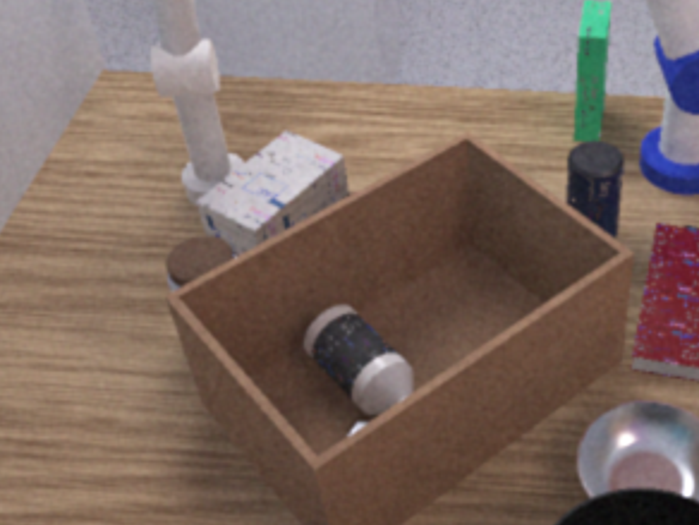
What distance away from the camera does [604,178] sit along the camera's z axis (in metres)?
1.18

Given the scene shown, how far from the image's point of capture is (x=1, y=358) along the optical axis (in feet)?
4.11

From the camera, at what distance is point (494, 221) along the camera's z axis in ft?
3.97

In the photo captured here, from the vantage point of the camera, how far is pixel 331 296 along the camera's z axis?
1.19 m

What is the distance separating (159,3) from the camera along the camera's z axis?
48.47 inches

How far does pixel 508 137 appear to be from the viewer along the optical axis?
1.43 meters

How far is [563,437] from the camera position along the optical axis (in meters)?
1.08

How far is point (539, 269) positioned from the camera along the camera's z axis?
3.856ft

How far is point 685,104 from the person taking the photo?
1.21m
